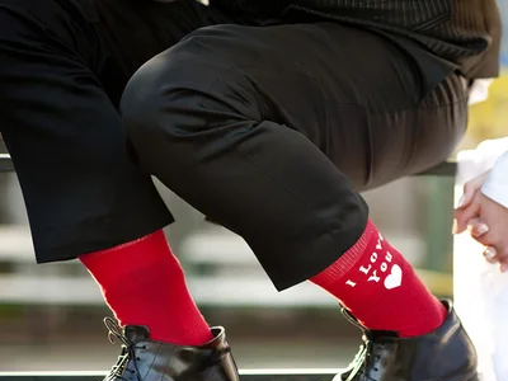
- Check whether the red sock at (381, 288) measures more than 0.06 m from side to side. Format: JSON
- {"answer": true}
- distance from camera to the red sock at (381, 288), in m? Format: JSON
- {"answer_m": 1.84}
